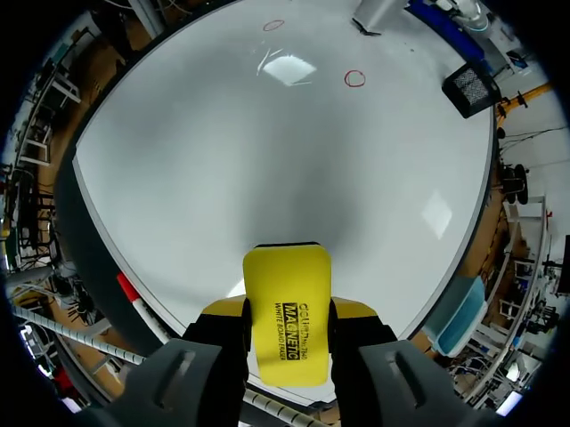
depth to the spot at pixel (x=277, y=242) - 163 mm
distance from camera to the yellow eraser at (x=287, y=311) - 88 mm
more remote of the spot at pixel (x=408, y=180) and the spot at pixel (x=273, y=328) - the spot at pixel (x=408, y=180)
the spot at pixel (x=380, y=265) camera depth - 169 mm
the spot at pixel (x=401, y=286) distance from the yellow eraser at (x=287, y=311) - 151 mm
